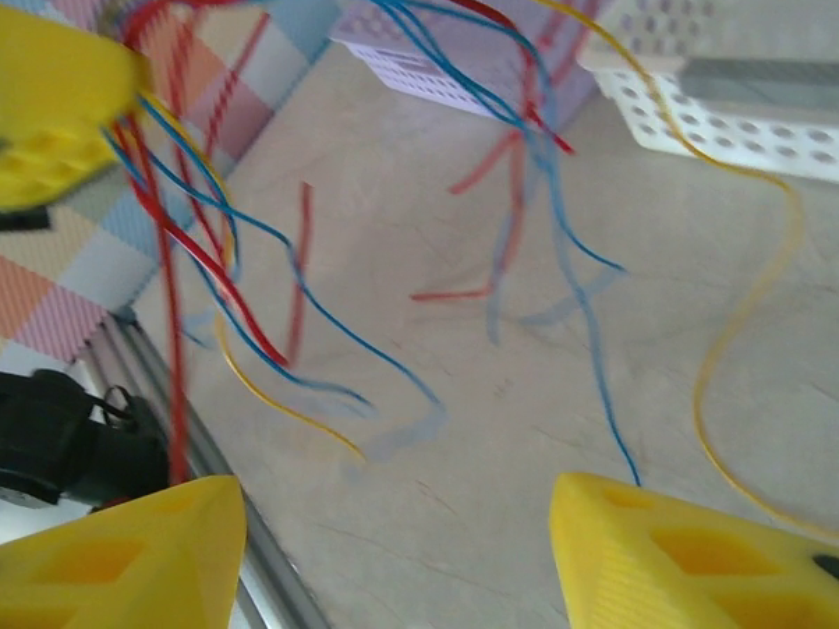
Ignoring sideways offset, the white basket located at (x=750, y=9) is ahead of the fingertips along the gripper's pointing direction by 310 mm.
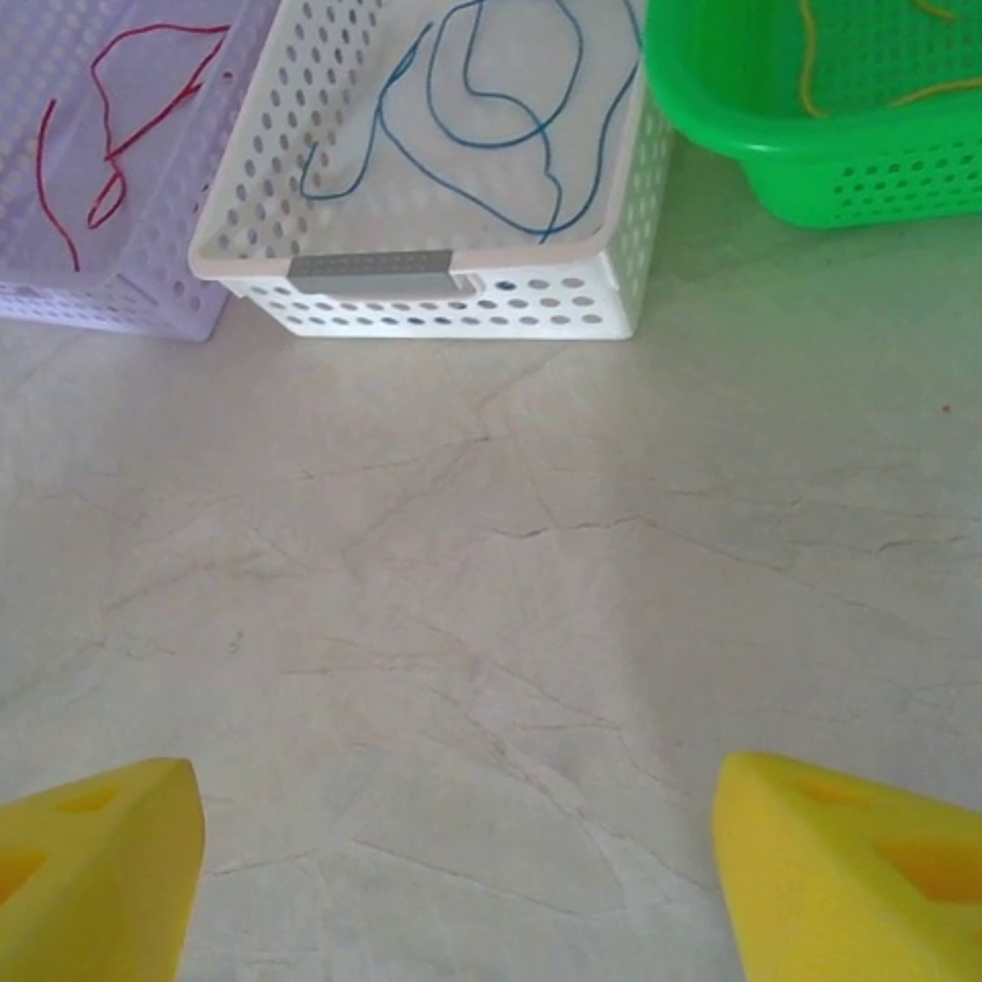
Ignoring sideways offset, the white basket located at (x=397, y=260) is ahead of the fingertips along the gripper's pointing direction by 268 mm.
